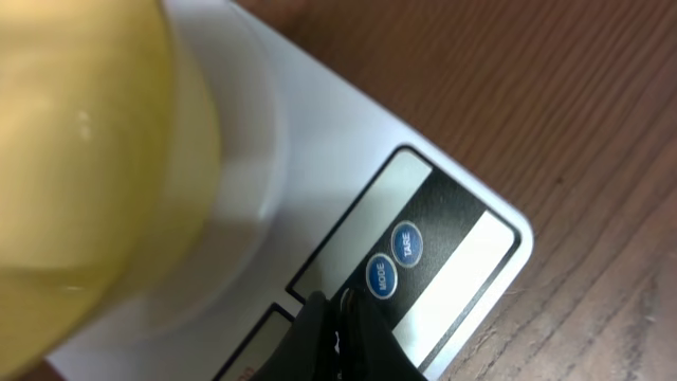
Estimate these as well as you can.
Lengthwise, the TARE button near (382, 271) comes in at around 1.6 centimetres.
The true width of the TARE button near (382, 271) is 1.1 centimetres.
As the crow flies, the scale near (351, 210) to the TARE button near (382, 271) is 2.4 centimetres.
